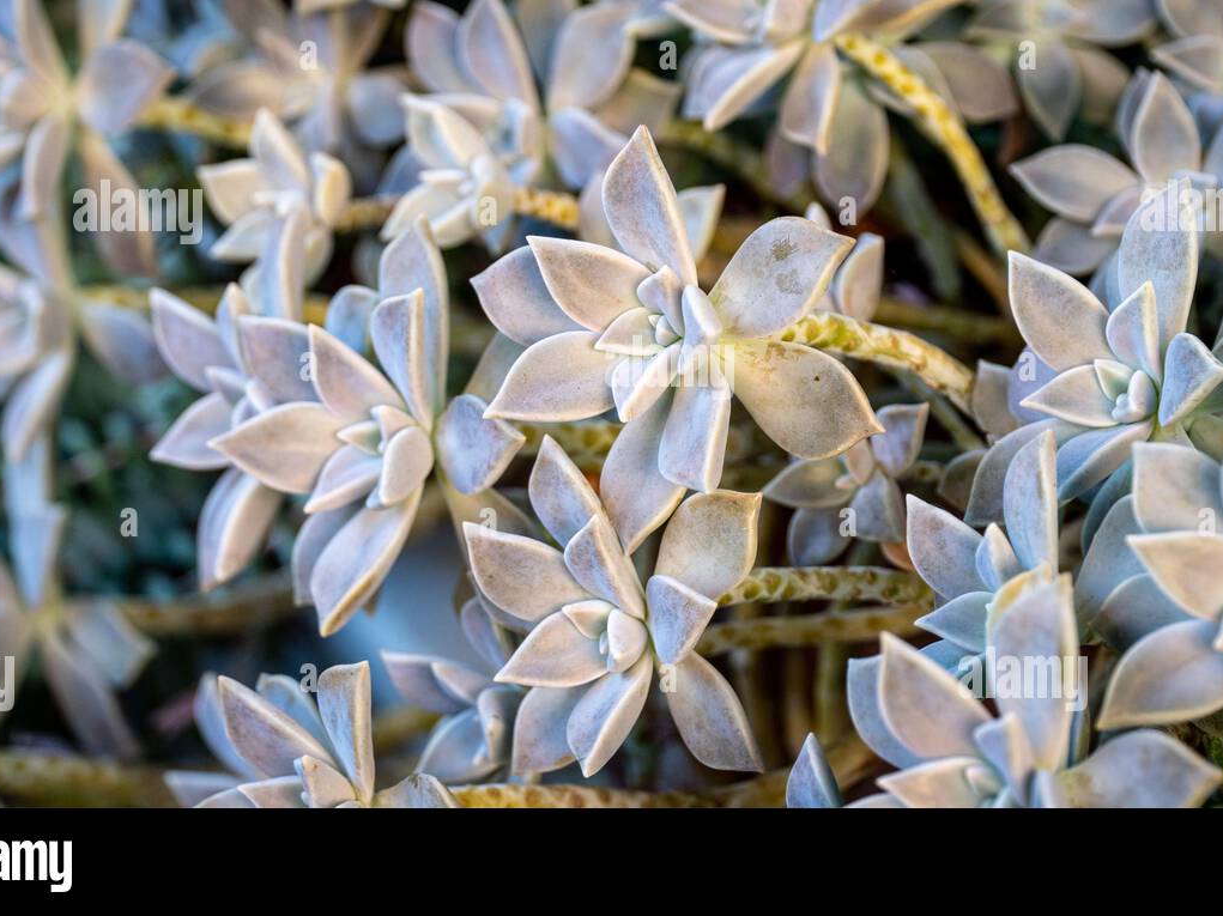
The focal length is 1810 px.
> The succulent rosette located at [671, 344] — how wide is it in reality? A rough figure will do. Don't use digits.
eighty-five millimetres
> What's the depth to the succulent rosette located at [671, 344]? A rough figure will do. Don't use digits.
three hundred sixty-seven millimetres
